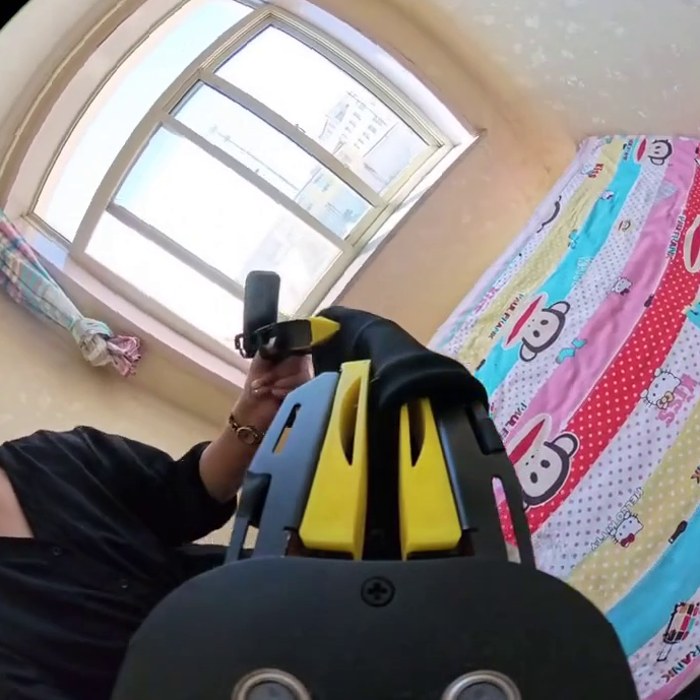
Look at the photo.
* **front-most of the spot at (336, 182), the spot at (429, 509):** the spot at (429, 509)
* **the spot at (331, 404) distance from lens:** 0.096 m
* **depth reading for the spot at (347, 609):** 0.038 m
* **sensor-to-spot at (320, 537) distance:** 0.057 m
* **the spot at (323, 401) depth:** 0.096 m
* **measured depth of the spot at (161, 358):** 1.262 m
